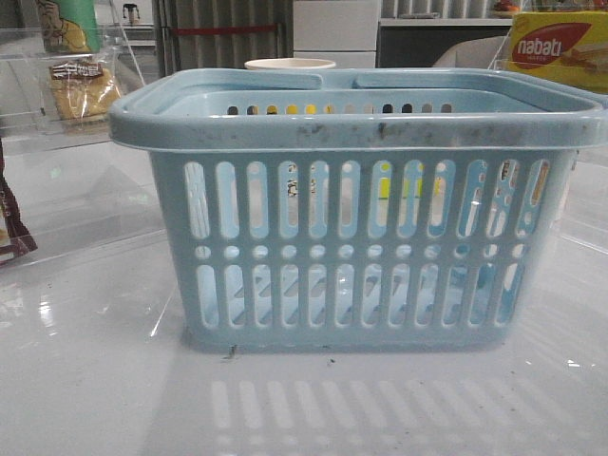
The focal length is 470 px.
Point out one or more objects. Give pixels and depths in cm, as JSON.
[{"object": "clear acrylic display shelf", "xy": [574, 60], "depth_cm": 58.4}, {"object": "grey sofa chair", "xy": [481, 52], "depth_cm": 162.5}, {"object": "yellow nabati wafer box", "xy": [568, 46], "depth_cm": 58.6}, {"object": "green yellow cartoon can", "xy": [66, 27], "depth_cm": 57.1}, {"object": "orange corn snack box", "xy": [538, 188], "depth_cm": 29.3}]
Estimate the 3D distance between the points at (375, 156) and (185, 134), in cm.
11.0
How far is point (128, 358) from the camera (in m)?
0.350
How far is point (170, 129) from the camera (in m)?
0.253
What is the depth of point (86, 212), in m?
0.609
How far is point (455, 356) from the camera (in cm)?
35.1
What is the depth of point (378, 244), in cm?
30.6
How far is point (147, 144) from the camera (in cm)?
25.9
